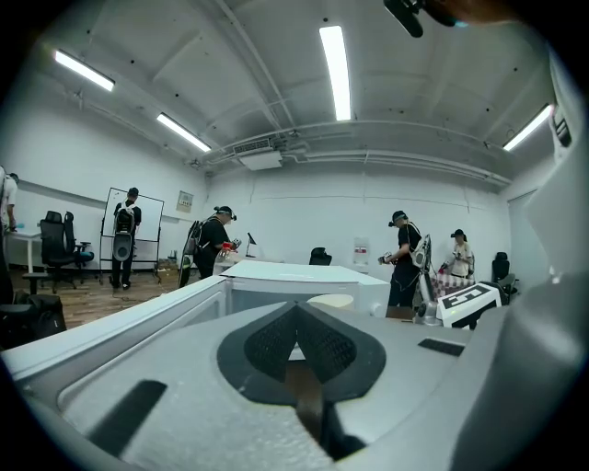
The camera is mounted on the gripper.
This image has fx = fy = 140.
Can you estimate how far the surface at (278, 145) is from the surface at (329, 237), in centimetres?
214.1 centimetres
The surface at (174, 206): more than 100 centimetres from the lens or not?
yes
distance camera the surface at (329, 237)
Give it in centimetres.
260.9 centimetres
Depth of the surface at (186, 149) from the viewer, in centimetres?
263.2 centimetres
